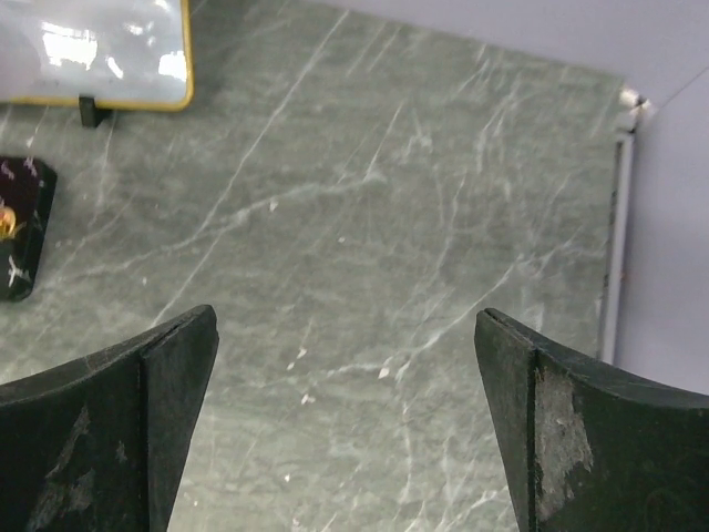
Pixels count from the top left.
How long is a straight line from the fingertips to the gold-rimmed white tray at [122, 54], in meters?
0.407

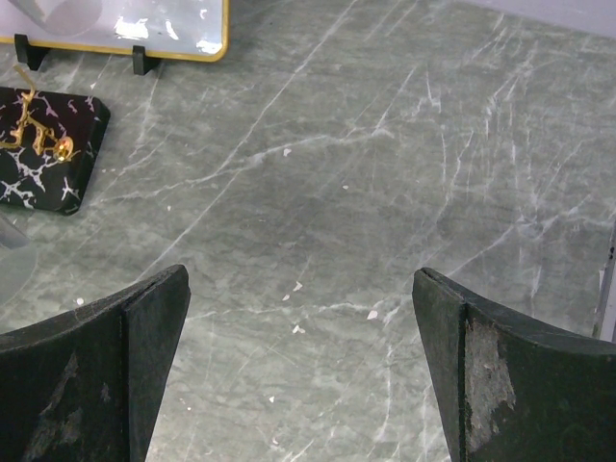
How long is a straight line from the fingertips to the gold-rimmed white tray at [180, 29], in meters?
0.387

